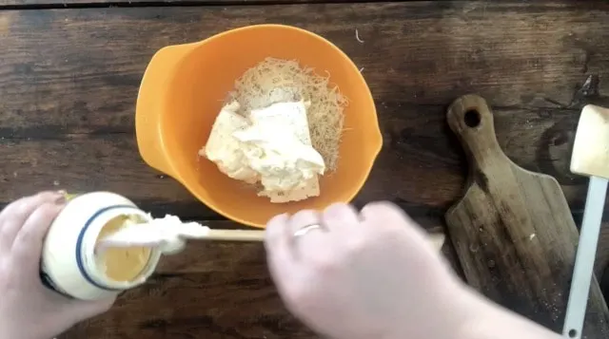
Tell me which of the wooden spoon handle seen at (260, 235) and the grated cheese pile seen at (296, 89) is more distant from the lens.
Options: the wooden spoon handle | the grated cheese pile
the grated cheese pile
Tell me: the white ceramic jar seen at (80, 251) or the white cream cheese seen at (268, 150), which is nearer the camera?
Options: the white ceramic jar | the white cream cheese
the white ceramic jar
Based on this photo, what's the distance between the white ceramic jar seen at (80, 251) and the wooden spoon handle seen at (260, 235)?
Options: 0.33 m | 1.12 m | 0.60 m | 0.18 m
0.18 m
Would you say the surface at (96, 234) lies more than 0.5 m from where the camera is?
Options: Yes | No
Yes
